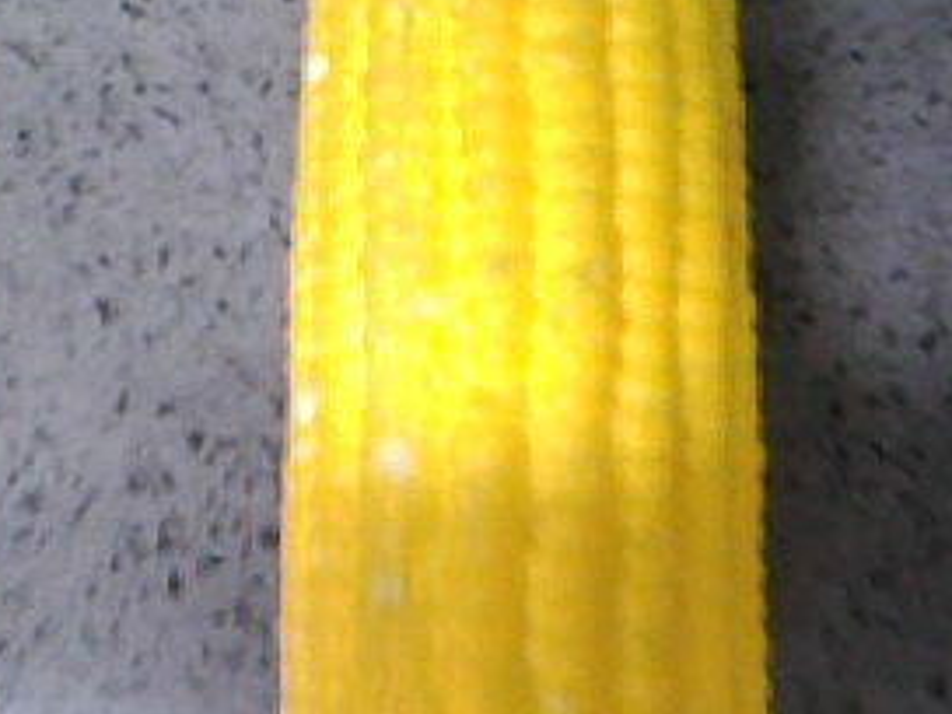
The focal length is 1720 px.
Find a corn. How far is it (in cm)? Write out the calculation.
Location: (523, 663)
Endpoints: (292, 292), (750, 292)
Size in pixels = 750 − 292 = 458 px
Physical size ≈ 4.8 cm
Distance = focal length × physical size / size in pixels = 1720 × 4.8 / 458 = 18.0 cm
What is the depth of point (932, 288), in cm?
21.4
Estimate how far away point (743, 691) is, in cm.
17.4
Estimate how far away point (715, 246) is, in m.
0.177
